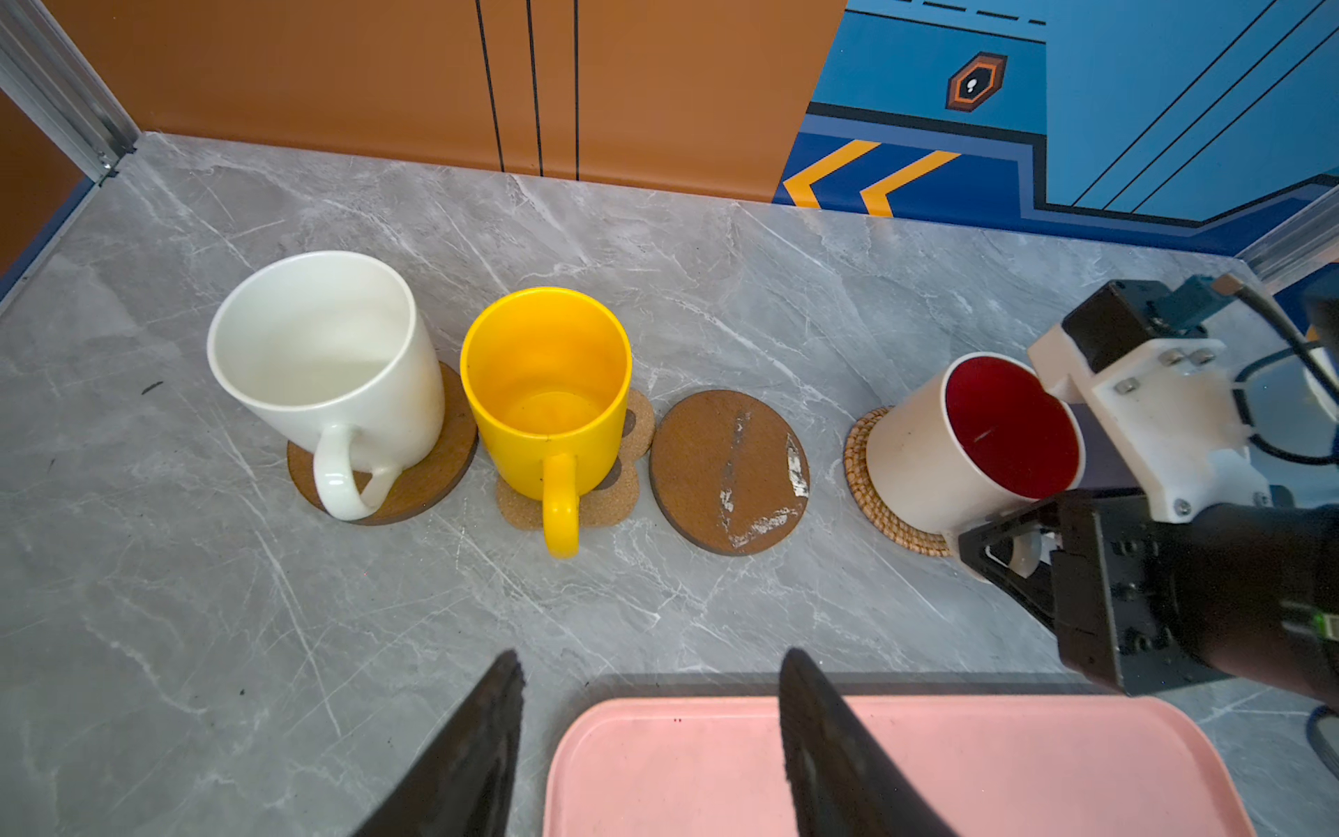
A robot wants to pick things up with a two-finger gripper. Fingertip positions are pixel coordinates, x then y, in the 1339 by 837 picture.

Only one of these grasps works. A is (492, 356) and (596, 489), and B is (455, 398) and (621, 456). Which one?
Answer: B

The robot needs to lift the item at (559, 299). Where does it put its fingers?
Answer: [[458, 391], [625, 448]]

